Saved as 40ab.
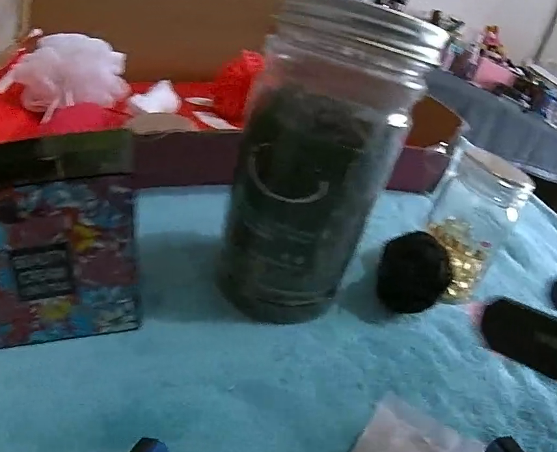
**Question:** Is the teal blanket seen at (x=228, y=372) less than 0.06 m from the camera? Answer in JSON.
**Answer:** {"value": false}

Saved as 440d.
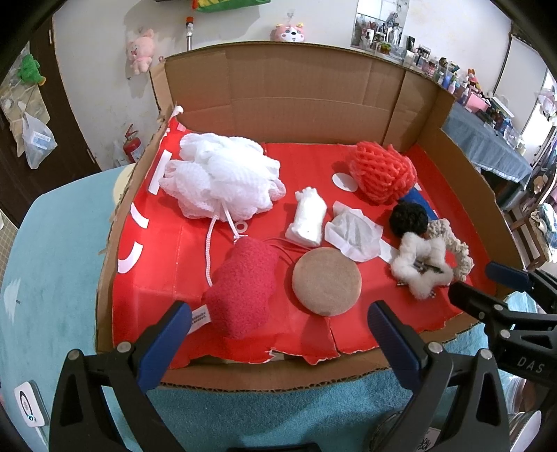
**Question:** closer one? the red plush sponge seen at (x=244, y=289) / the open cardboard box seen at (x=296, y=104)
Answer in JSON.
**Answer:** {"value": "red plush sponge"}

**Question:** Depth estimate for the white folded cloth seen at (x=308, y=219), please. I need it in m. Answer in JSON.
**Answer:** {"value_m": 0.168}

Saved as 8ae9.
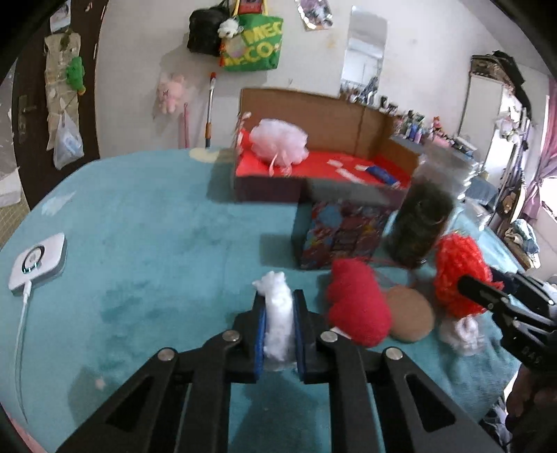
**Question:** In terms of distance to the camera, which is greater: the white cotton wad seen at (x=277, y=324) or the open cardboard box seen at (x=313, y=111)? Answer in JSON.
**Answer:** {"value": "open cardboard box"}

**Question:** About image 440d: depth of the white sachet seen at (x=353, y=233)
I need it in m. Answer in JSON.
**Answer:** {"value_m": 0.170}

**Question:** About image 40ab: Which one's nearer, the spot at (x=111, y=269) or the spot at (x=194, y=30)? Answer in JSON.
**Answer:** {"value": "spot at (x=111, y=269)"}

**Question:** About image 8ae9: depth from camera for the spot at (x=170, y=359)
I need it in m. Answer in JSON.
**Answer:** {"value_m": 0.061}

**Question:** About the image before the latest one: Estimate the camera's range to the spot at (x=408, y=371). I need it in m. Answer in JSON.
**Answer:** {"value_m": 0.059}

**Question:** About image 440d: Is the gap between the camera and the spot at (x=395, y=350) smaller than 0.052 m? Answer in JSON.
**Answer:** {"value": false}

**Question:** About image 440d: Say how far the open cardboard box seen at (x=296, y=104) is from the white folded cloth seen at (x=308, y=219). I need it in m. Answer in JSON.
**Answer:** {"value_m": 0.152}

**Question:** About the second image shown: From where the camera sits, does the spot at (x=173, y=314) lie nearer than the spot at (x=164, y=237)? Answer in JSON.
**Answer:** {"value": true}

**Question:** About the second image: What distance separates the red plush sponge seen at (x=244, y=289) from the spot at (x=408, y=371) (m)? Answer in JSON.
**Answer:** {"value_m": 0.105}

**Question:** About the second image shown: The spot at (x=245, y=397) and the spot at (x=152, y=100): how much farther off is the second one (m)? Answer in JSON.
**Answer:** {"value_m": 0.754}

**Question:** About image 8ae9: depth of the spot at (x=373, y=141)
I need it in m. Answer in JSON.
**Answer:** {"value_m": 0.459}

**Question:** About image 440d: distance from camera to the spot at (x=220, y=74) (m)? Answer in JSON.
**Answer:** {"value_m": 0.170}

